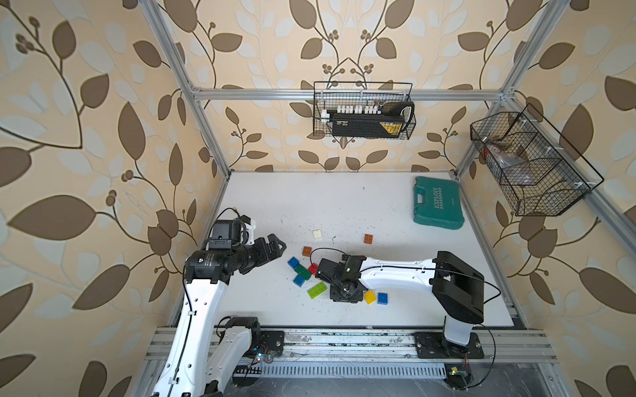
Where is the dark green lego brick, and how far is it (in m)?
(303, 272), 0.898 m
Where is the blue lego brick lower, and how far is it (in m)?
(383, 298), 0.828 m
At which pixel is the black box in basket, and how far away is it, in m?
(394, 118), 0.836 m
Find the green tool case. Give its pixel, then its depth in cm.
(438, 201), 104.3 cm
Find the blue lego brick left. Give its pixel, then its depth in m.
(298, 280), 0.872 m
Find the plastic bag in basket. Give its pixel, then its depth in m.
(514, 166), 0.703 m
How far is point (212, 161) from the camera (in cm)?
115.4
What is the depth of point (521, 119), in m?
0.822
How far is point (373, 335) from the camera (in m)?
0.783
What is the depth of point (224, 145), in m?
1.143
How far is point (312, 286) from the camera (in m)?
0.873
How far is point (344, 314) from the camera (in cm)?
81.6
